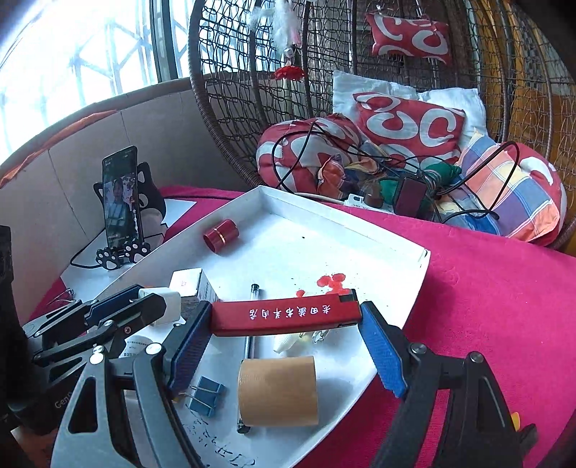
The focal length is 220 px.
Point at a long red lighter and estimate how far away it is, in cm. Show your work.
Pixel: (284, 317)
Edges: (283, 298), (286, 334)
Size in pixels = √((286 − 283)² + (334 − 298)²) = 36 px
True size ≈ 1.9 cm
Distance = focal length × true size ÷ size in pixels = 220 × 1.9 ÷ 36 = 11.6 cm
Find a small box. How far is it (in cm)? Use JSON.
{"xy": [194, 286], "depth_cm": 17.5}
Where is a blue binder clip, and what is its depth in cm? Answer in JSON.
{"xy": [205, 396], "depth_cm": 13.7}
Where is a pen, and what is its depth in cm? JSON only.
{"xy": [250, 347], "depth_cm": 17.5}
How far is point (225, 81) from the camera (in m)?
0.407
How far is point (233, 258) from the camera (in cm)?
26.9
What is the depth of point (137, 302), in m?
0.121
